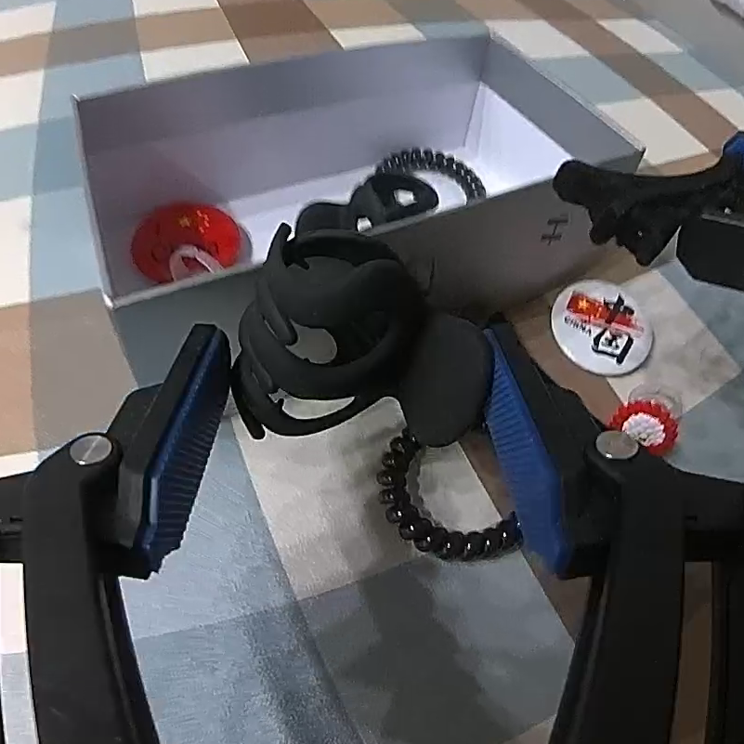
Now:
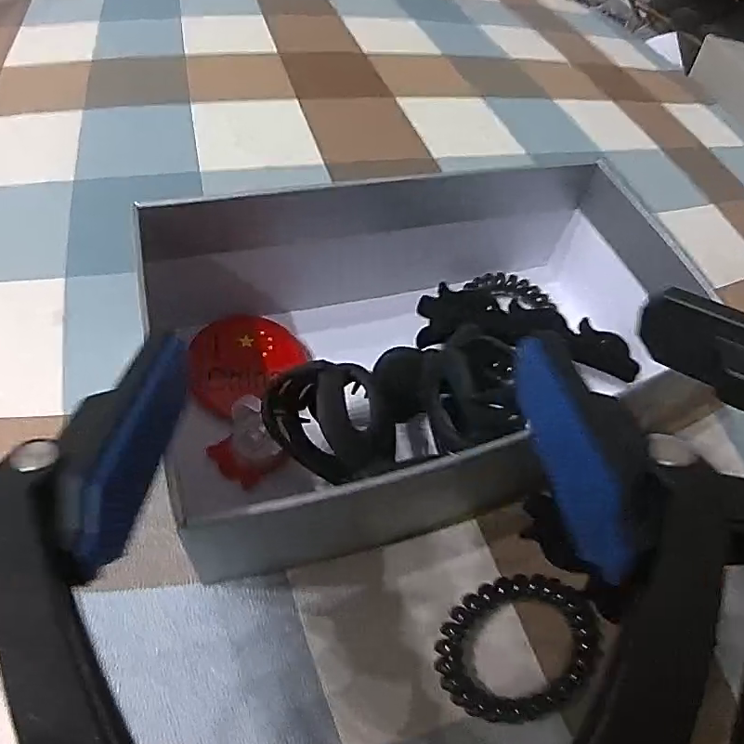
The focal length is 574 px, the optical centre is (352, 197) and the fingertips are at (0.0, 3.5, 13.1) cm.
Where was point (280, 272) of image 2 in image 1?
[215, 159]
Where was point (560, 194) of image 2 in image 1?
[461, 68]
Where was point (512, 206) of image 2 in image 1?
[418, 81]
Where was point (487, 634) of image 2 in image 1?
[430, 463]
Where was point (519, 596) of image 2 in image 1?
[460, 435]
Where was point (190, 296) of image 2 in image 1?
[134, 187]
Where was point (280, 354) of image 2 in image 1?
[216, 231]
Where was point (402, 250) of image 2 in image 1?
[323, 130]
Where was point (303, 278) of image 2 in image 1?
[236, 163]
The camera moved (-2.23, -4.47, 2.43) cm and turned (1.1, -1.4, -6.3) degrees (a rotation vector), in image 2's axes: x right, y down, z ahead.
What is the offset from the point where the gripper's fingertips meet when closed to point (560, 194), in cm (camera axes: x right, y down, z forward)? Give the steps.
Match in image 1: (461, 68)
Lens distortion: small
With the camera's turn undone = (461, 68) rotated by (-1.1, 1.4, 6.3) degrees = (488, 92)
Disparity in y = 92 - 194 = -102 px
Pixels from centre = 92 - 197 = -105 px
Depth = (focal length * move down - pixels from centre * move ahead) / disparity = (574 * (-4.47) - (-105) * 2.43) / (-102) = (-2565.78 - (-255.15)) / (-102) = -2310.63 / (-102) = 22.7 cm
Right of the camera ~ 8.6 cm
Down from the camera ~ -0.1 cm
From the fingertips = (right, down, depth) - fingertips = (8.6, -0.1, 22.7) - (0.0, 3.5, 13.1) = (8.6, -3.6, 9.6) cm
Between the fingers? no
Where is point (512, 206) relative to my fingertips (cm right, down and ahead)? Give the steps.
Match in image 1: (418, 81)
Lens distortion: small
With the camera's turn undone = (418, 81) rotated by (-1.1, 1.4, 6.3) degrees = (444, 101)
Disparity in y = 101 - 206 = -105 px
Pixels from centre = 101 - 197 = -96 px
Depth = (focal length * move down - pixels from centre * move ahead) / disparity = (574 * (-4.47) - (-96) * 2.43) / (-105) = (-2565.78 - (-233.28)) / (-105) = -2332.5 / (-105) = 22.2 cm
Right of the camera ~ 6.4 cm
Down from the camera ~ 0.4 cm
From the fingertips = (right, down, depth) - fingertips = (6.4, 0.4, 22.2) - (0.0, 3.5, 13.1) = (6.4, -3.1, 9.1) cm
Between the fingers? no
